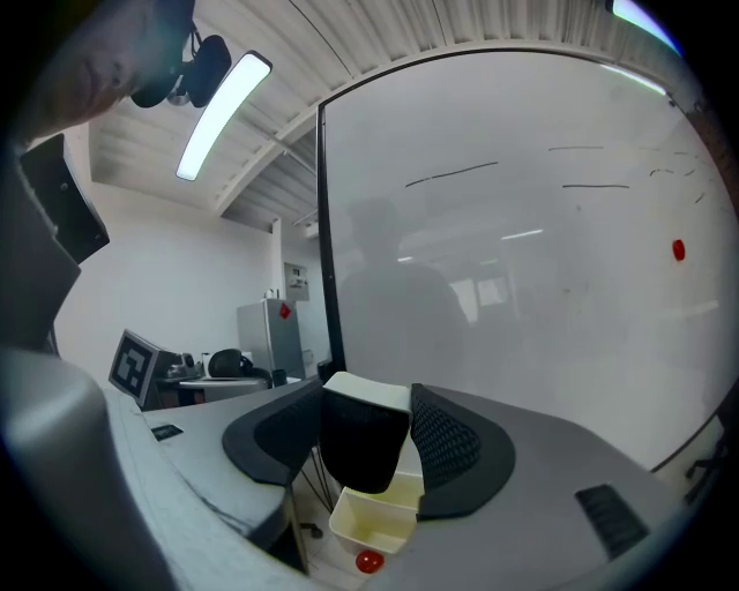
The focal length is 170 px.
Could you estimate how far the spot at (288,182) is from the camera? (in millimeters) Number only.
2297

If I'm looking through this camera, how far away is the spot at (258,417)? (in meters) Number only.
0.064

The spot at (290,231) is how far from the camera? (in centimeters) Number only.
326.5

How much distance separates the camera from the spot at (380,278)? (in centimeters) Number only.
24.2

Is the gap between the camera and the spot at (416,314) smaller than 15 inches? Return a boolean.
true

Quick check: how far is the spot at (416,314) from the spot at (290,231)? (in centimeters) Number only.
370.6

